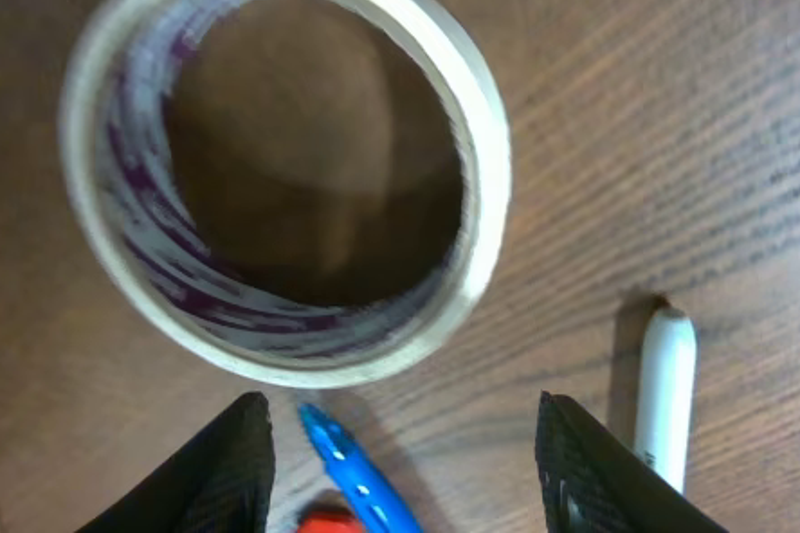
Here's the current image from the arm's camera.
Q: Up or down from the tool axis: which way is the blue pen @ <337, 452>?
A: down
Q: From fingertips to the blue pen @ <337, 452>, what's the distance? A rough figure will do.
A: about 73mm
